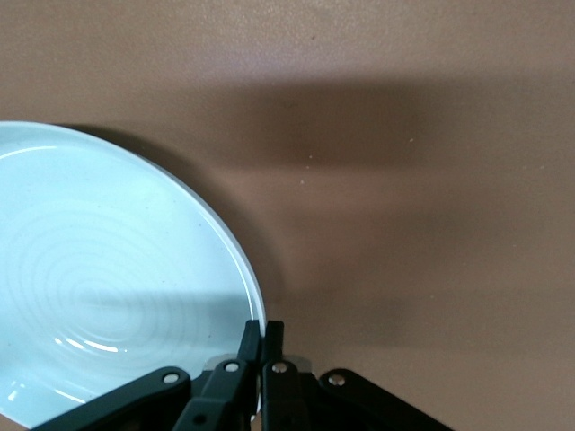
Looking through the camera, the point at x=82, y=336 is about 18.5 centimetres away.
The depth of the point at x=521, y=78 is 11.9 centimetres.
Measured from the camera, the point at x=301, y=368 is 18.1 centimetres away.
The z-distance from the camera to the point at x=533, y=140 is 12.7 centimetres.
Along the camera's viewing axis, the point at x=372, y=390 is 10.5 centimetres out.
